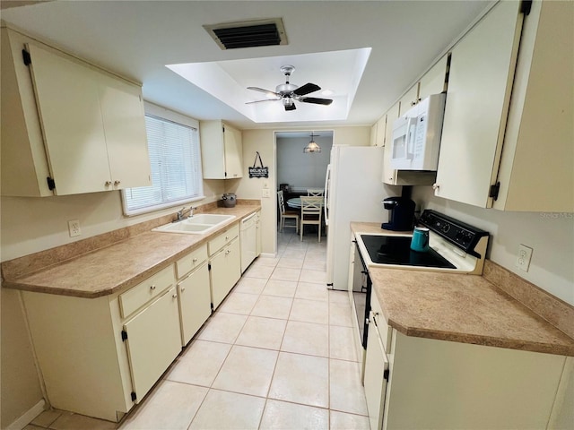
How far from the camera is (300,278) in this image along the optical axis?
3188mm

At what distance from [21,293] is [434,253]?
253cm

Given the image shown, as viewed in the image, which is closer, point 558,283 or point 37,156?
point 558,283

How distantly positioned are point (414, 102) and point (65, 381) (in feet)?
9.45

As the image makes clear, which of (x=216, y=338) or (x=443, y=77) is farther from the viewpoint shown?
(x=216, y=338)

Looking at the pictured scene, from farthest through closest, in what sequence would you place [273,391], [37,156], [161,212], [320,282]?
[320,282] > [161,212] > [273,391] > [37,156]

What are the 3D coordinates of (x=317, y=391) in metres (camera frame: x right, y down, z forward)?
(0.21, 1.19, 1.56)

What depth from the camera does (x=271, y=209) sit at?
383 cm

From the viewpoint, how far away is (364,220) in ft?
8.70

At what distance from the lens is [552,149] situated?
0.78 metres

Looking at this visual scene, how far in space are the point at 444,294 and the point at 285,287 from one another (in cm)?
205

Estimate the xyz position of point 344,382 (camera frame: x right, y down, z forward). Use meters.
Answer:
(0.41, 1.17, 1.63)

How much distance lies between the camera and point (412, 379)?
963mm

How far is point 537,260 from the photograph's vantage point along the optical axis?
991mm

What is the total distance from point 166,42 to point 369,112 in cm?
216

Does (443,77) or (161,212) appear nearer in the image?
(443,77)

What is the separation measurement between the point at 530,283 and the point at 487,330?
36cm

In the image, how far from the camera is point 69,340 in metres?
1.30

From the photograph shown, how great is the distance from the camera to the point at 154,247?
1.76 meters

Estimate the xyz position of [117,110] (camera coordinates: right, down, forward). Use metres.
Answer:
(-1.14, -0.70, 1.56)

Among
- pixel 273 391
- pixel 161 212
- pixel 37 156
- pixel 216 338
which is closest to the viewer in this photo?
pixel 37 156

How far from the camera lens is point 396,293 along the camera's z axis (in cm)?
112

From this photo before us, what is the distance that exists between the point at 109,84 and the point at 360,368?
2.58m
